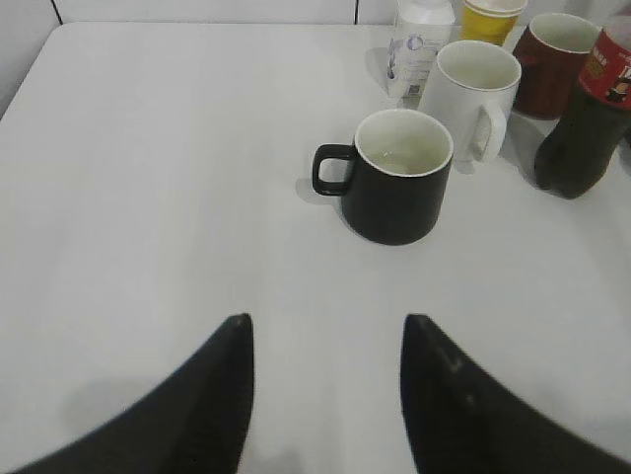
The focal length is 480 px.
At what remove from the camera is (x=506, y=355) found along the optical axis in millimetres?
364

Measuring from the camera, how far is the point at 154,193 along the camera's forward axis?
456mm

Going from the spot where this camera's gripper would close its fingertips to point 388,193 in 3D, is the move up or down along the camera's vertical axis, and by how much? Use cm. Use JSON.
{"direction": "up", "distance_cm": 5.7}

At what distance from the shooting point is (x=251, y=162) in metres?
0.49

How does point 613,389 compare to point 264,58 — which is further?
point 264,58

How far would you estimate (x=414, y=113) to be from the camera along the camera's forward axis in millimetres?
409

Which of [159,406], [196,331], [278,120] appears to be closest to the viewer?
[159,406]

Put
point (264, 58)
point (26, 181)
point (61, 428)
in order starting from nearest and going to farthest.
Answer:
point (61, 428), point (26, 181), point (264, 58)

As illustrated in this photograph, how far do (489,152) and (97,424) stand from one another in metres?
0.38

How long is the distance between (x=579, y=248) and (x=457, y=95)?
173mm

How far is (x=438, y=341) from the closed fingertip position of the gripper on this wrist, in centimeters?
3.1

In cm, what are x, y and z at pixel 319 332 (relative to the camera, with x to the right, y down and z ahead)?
(0.3, 8.5, 37.1)

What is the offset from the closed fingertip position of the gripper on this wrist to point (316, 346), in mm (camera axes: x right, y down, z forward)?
(-2, 59, 244)

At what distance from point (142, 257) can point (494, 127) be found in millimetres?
325

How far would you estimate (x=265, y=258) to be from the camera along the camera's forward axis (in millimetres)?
414

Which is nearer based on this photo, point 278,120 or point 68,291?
point 68,291

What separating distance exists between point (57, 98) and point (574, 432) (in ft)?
1.89

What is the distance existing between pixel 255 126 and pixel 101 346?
10.59 inches

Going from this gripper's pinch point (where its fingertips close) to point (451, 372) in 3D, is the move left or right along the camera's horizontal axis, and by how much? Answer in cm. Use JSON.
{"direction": "right", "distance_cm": 2.2}

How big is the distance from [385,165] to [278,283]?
14.8 cm

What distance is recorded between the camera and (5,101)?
0.56 metres

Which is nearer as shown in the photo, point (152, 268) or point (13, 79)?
point (152, 268)

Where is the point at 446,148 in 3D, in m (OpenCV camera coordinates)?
(0.108, -0.059, 0.401)

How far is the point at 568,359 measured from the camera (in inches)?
14.33

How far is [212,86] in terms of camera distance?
1.851 feet

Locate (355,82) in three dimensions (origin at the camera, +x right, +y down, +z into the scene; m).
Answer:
(0.047, -0.165, 0.581)

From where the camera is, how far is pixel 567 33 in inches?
20.57
